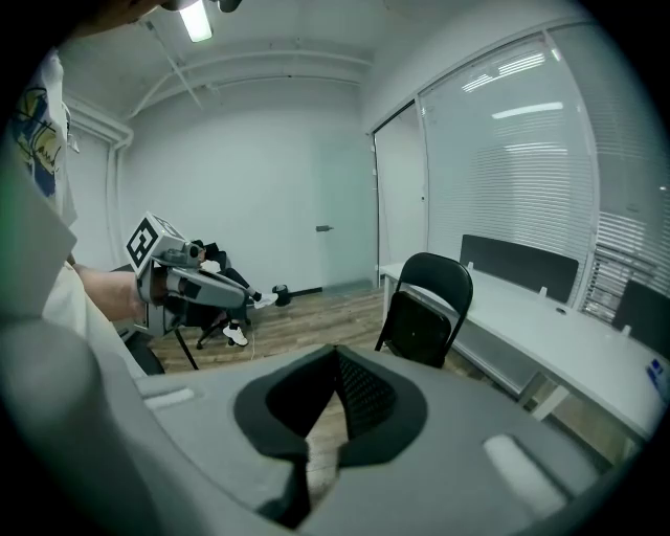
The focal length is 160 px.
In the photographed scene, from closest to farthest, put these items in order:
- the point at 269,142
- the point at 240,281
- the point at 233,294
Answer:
the point at 233,294 → the point at 240,281 → the point at 269,142

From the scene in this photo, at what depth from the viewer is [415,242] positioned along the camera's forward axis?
107.31 inches

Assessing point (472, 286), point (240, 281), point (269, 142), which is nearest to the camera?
point (472, 286)

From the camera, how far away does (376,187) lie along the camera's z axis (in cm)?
202.9

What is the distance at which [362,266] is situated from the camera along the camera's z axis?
7.479ft

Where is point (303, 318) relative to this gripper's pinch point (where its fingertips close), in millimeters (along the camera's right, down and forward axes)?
(-387, 571, 1730)

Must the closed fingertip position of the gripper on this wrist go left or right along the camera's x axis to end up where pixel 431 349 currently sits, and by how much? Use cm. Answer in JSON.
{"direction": "right", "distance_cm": 47.3}

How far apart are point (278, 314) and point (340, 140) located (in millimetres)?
2449

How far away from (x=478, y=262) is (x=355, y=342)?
1.228m

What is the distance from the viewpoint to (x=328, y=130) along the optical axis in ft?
5.657

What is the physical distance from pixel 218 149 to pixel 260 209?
1058 millimetres

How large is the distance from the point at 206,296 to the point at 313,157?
7.177ft

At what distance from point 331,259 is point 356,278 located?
1.605 ft

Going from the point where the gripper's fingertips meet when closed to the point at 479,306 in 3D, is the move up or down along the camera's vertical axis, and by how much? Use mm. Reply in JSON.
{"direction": "down", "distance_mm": 123}

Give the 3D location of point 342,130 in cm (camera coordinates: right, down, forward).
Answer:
(9.8, -186.2, 175.0)

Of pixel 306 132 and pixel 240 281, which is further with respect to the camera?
pixel 306 132

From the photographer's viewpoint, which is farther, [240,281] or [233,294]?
[240,281]

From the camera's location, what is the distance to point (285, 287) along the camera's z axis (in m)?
2.161

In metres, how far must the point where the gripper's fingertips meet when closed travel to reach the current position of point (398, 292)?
0.878

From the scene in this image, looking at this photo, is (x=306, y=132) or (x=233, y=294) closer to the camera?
(x=233, y=294)

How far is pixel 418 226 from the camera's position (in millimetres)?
2667

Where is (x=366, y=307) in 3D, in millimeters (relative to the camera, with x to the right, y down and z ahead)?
(402, 516, 1975)

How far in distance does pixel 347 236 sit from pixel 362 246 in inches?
10.90

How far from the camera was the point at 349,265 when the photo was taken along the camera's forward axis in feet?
7.322

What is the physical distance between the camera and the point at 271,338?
150.8cm

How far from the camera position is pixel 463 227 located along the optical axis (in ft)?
3.202

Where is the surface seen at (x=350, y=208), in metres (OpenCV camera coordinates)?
(0.194, -0.781, 2.032)
